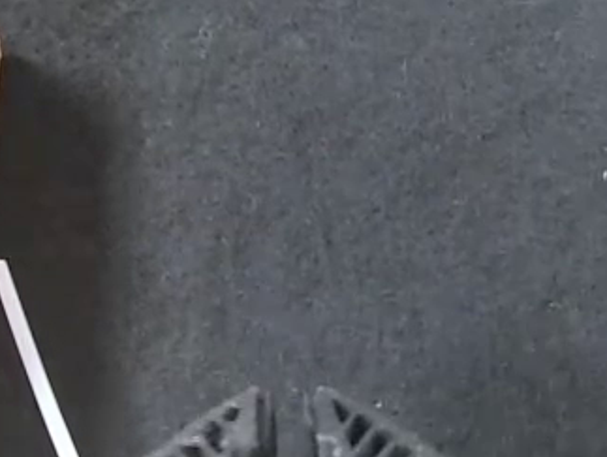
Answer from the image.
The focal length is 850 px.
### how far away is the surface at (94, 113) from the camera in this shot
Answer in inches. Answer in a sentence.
The surface at (94, 113) lies at roughly 8.5 in from the camera.

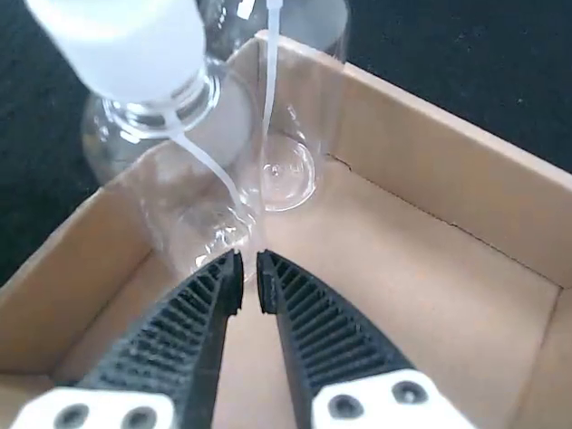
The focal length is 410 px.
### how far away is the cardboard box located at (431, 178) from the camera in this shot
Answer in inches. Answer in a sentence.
The cardboard box located at (431, 178) lies at roughly 6.6 in from the camera.

